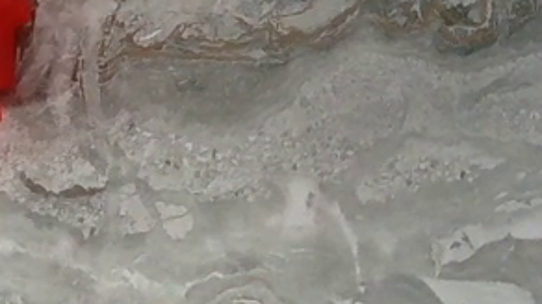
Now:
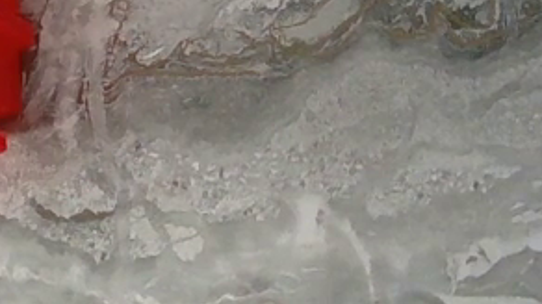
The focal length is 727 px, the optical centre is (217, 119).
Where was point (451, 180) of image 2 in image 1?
[439, 169]
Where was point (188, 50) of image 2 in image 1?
[185, 34]
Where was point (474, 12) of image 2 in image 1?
[467, 10]
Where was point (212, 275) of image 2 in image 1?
[201, 253]
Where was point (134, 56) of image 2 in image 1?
[131, 37]
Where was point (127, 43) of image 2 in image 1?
[124, 24]
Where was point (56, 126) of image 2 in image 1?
[49, 103]
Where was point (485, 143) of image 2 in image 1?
[472, 135]
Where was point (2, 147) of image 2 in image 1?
out of view
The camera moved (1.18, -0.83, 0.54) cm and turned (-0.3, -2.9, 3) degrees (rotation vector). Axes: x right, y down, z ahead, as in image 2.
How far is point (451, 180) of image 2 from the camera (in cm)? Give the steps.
In image 1: (439, 169)
Lens distortion: small
With the camera's turn undone = (439, 169) rotated by (0.3, 2.9, -3) degrees = (482, 153)
Shift in x = 482 − 451 = 31 px
Pixels from centre = 482 − 217 = 265 px
Depth = (focal length × move right − pixels from centre × move ahead) / shift = (727 × 1.18 − 265 × 0.54) / 31 = (857.86 − 143.1) / 31 = 714.76 / 31 = 23.1 cm
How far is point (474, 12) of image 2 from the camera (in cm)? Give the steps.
In image 1: (467, 10)
Lens distortion: small
With the camera's turn undone = (467, 10) rotated by (0.3, 2.9, -3) degrees = (503, -10)
Shift in x = 503 − 474 = 29 px
Pixels from centre = 503 − 217 = 286 px
Depth = (focal length × move right − pixels from centre × move ahead) / shift = (727 × 1.18 − 286 × 0.54) / 29 = (857.86 − 154.44) / 29 = 703.42 / 29 = 24.3 cm
